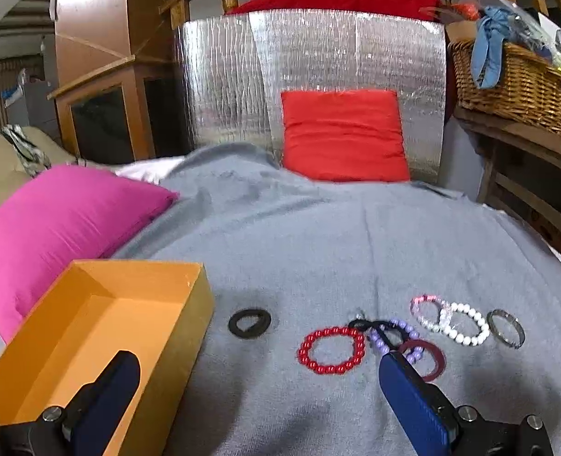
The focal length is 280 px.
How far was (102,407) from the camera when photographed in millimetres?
60

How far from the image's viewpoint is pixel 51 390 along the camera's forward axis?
0.601 ft

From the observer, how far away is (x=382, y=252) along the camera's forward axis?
1.288 ft

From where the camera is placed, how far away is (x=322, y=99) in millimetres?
875

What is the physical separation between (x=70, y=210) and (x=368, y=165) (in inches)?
29.23

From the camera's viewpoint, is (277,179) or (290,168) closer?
(277,179)

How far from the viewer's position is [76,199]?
1.248ft

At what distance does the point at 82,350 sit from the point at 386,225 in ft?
1.604

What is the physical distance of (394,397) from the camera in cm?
8.5

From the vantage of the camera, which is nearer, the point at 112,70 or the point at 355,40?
the point at 112,70

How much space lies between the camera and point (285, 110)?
91.5cm

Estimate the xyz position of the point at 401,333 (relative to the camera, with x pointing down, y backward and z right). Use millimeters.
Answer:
(101, -250, 124)

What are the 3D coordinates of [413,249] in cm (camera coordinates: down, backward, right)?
(2.6, -39.7, 20.3)

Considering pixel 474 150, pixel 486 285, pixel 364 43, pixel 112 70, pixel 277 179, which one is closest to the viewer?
pixel 486 285

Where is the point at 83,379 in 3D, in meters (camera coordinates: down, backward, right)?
(0.146, -0.202, -0.198)

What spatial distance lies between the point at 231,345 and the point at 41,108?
13.632ft

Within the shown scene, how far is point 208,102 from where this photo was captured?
96.7 cm

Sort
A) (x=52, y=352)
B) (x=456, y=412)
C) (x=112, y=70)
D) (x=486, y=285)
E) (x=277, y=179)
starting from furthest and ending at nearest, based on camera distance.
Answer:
(x=112, y=70), (x=277, y=179), (x=486, y=285), (x=52, y=352), (x=456, y=412)

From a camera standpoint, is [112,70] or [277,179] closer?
[277,179]

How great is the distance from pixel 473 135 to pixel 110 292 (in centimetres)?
121.2

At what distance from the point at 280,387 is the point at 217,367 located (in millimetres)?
63

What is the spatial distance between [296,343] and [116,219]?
0.338 metres

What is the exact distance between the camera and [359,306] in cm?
29.3
